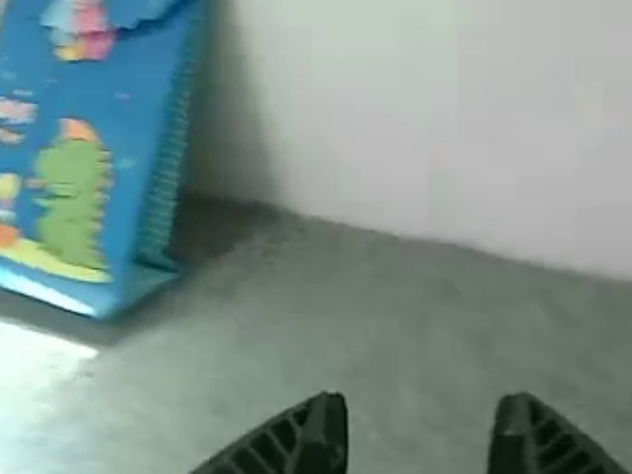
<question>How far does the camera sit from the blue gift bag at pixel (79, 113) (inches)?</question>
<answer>about 24.3 in</answer>
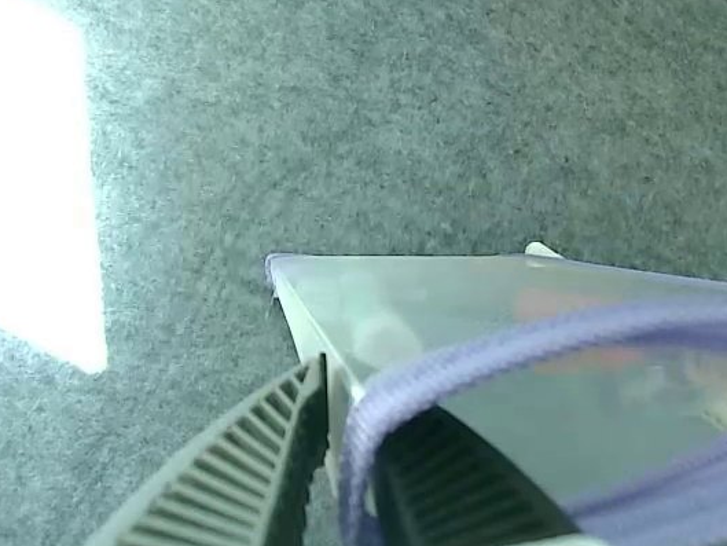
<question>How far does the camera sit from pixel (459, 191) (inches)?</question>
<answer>about 12.8 in</answer>
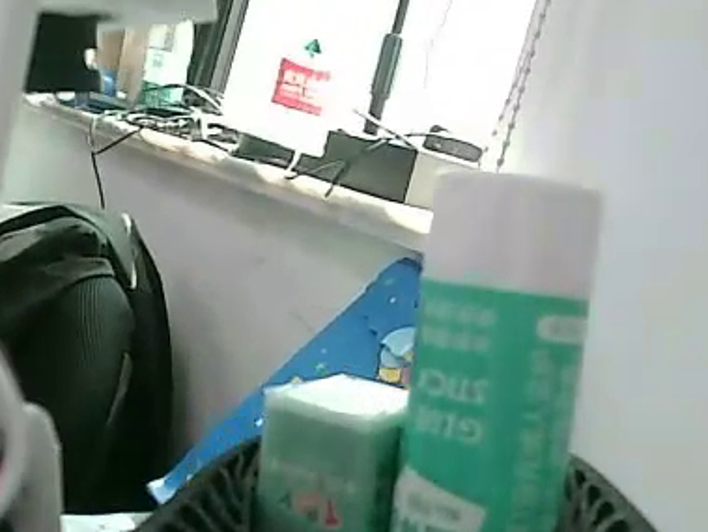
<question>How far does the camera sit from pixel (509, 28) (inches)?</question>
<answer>about 32.1 in</answer>
